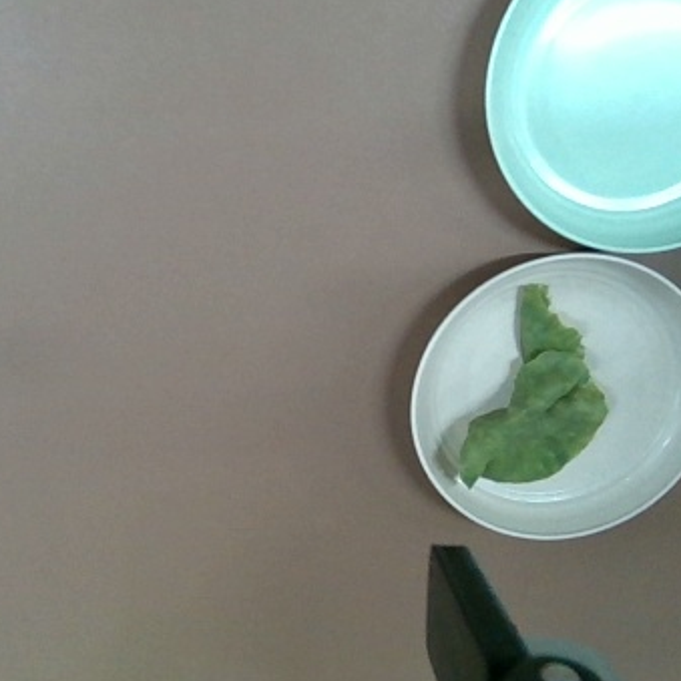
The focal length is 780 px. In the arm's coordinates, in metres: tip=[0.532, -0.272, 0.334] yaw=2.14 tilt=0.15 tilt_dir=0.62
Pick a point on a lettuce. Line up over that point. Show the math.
Lettuce: at (535, 410)
Where the gripper would land: (228, 261)
Offset right in the picture ≈ 0.193 m
Offset up in the picture ≈ -0.096 m
Picture right, in the arm's axes = (cos(yaw), sin(yaw)) = (cos(2.14), sin(2.14)) = (-0.539, 0.842)
Picture up, in the arm's axes = (-sin(yaw), cos(yaw)) = (-0.842, -0.539)
Move = offset right * picture right + offset up * picture up = 0.193 * (-0.539, 0.842) + (-0.096) * (-0.842, -0.539) = (-0.023, 0.214) m
Goal = tip + move = (0.532, -0.272) + (-0.023, 0.214) = (0.509, -0.058) m
Length of the move = sqrt((-0.023)^2 + 0.214^2) = 0.215 m
Lined up before the move (within 0.02 m)? 0.215 >= 0.02, so no
